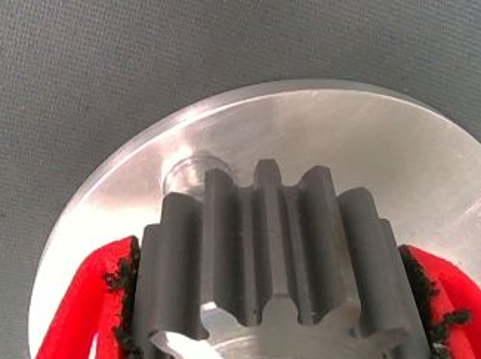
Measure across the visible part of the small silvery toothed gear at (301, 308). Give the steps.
Actual span ≈ 3.8 cm
Edge pixels: (135, 308), (415, 308)
Span in the image = 415 − 135 = 280 px
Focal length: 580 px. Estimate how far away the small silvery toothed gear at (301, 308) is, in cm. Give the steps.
Distance = focal length × actual span / span in the image = 580 × 3.8 / 280 = 7.9 cm
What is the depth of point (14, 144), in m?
0.13
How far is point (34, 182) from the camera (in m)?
0.13
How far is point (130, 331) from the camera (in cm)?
7.8
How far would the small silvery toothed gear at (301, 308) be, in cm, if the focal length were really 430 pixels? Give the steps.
Distance = focal length × actual span / span in the image = 430 × 3.8 / 280 = 5.8 cm
